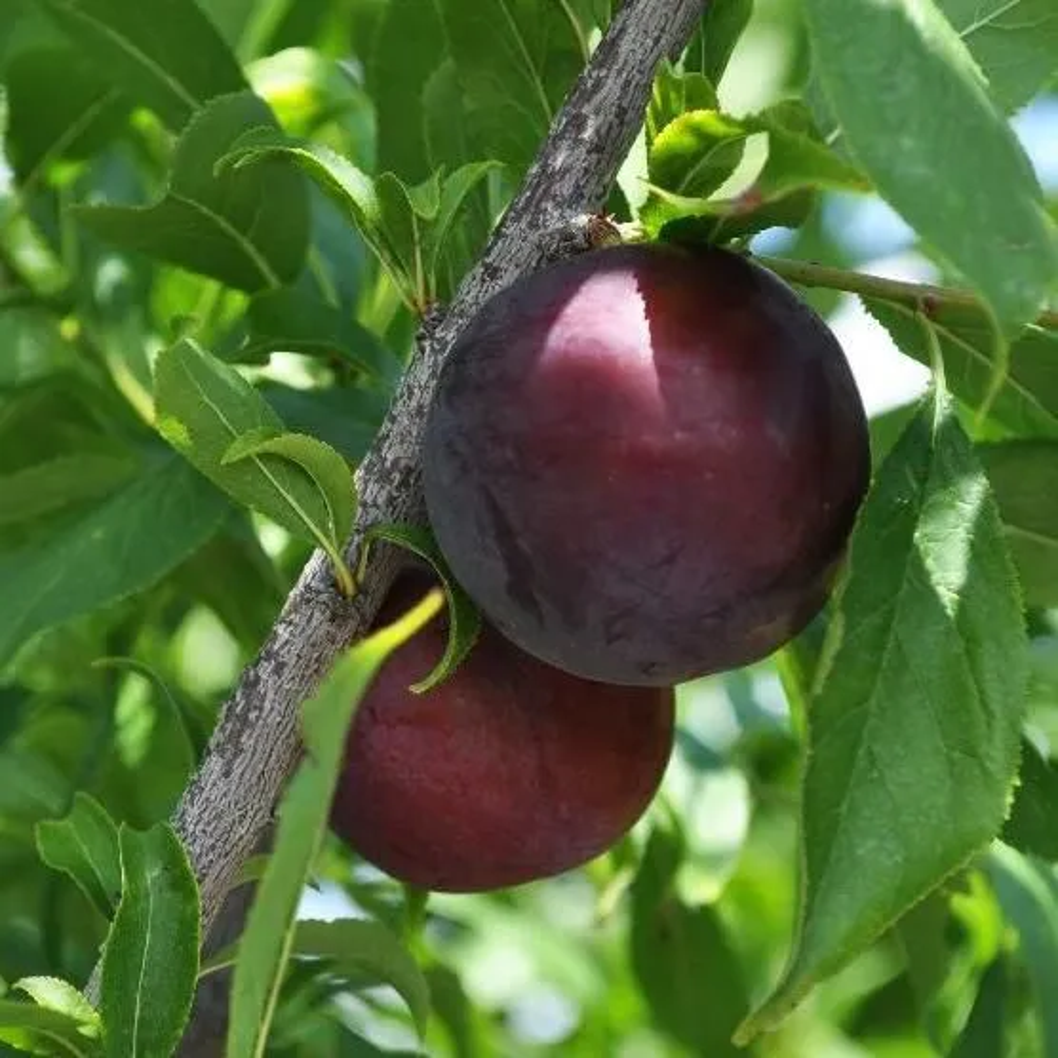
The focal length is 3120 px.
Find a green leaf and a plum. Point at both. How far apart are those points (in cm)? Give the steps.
Green leaf: pixel (906, 703), depth: about 39.5 cm
Plum: pixel (647, 463), depth: about 38.8 cm
Offset across the image: about 4.5 cm
Depth offset = 39.5 - 38.8 = 0.7 cm
Total distance = sqrt(offset across the image^2 + depth offset^2) = sqrt(4.5^2 + 0.7^2) = 4.6 cm
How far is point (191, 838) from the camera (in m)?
0.417
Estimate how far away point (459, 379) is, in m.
0.400
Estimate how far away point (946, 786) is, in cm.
38.7
